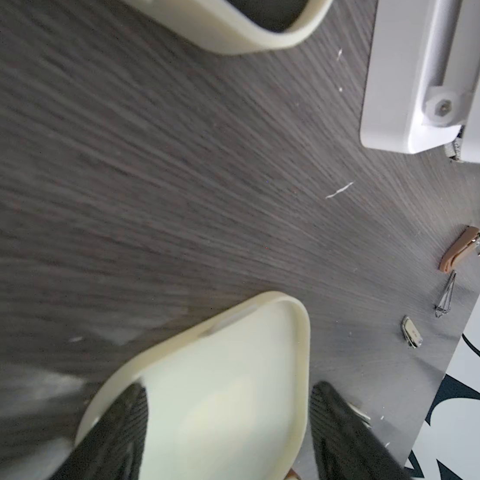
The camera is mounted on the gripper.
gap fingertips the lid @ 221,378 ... 23 mm.
